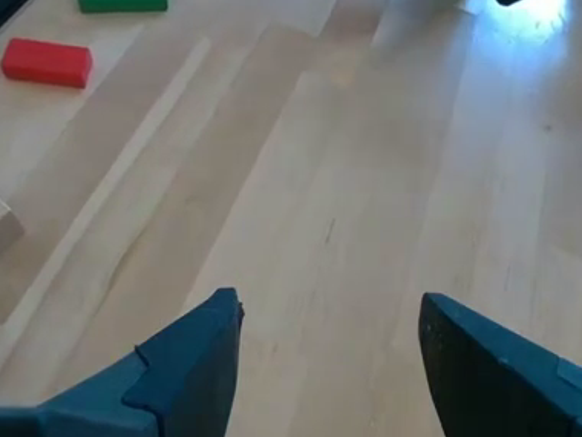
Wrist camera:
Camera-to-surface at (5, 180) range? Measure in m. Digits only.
0.347
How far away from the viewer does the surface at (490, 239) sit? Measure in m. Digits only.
0.397
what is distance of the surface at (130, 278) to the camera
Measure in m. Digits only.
0.329
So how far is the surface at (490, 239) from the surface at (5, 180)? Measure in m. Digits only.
0.368
